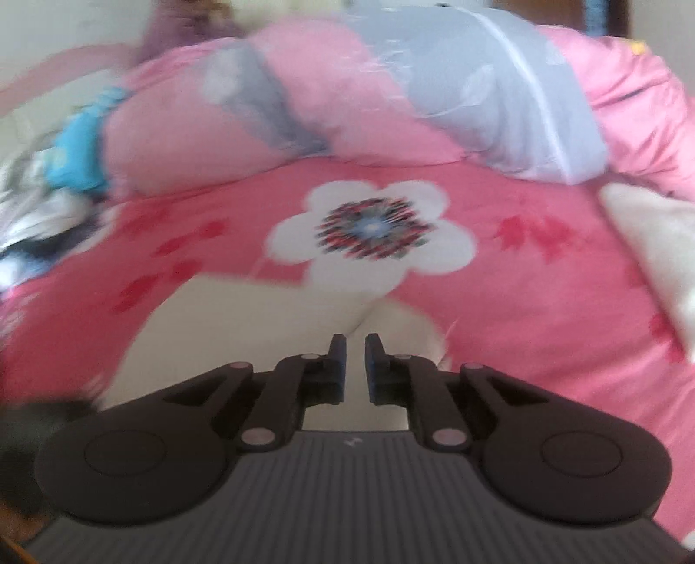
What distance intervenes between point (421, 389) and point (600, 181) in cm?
52.8

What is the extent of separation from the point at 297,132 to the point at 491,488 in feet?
1.891

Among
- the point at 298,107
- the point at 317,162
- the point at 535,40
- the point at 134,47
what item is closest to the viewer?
the point at 535,40

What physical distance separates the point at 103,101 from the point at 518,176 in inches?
32.56

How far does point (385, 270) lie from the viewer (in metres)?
0.343

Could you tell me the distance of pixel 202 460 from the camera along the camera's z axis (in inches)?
1.83

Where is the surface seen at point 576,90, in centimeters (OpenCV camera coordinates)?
(29.7, -24.2, 30.8)

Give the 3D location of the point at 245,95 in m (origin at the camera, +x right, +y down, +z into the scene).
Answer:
(-0.185, -0.296, 0.471)

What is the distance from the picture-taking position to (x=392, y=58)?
366 mm

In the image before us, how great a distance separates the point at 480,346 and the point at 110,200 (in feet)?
2.593

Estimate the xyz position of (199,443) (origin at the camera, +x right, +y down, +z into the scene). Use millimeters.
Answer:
(-30, 33, 51)

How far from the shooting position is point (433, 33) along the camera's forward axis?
0.343m

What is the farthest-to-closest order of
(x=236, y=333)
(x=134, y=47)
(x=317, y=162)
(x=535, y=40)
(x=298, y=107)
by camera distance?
(x=134, y=47) → (x=317, y=162) → (x=298, y=107) → (x=535, y=40) → (x=236, y=333)

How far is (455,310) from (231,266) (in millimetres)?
265

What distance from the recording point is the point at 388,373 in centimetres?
9.1

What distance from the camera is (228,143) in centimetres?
50.4

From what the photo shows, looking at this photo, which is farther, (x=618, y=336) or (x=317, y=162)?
(x=317, y=162)

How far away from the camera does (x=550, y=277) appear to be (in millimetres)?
305

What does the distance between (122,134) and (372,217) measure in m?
0.534

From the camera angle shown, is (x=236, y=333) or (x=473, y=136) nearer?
(x=236, y=333)

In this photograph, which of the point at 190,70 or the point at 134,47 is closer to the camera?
the point at 190,70

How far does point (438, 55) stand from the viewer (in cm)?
34.3

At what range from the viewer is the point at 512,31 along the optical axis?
303 millimetres
